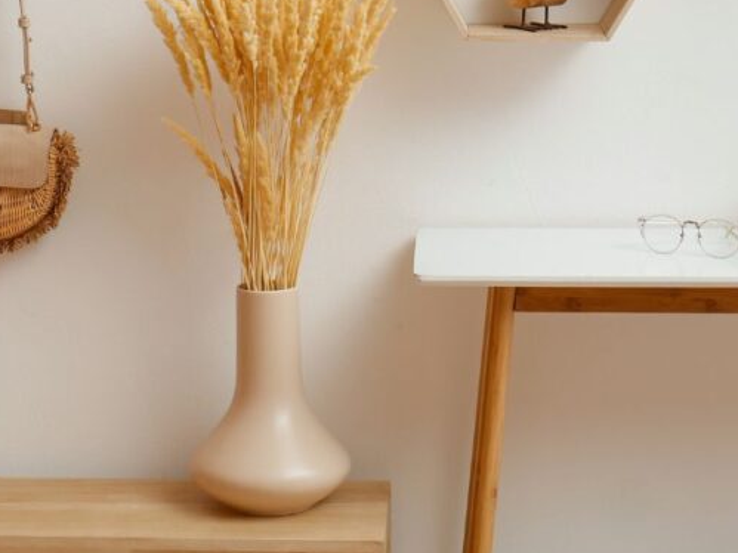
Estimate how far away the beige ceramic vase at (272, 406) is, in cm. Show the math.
Edges: (269, 290), (269, 517)
Actual size ≈ 33.9 cm
Size in the image = 517 - 290 = 227 px
Focal length ≈ 1720 px
Distance = focal length × actual size / size in the image = 1720 × 33.9 / 227 = 256.9 cm
